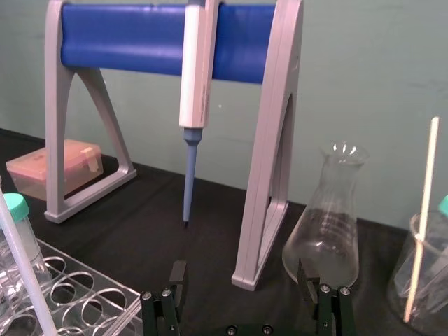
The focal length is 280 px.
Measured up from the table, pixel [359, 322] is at 0.0 inches.
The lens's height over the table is 10.0 inches.
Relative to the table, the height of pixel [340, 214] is 3.6 inches.
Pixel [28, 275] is 4.2 inches above the table.
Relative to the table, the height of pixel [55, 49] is 8.8 inches.
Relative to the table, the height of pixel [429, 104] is 4.8 inches.
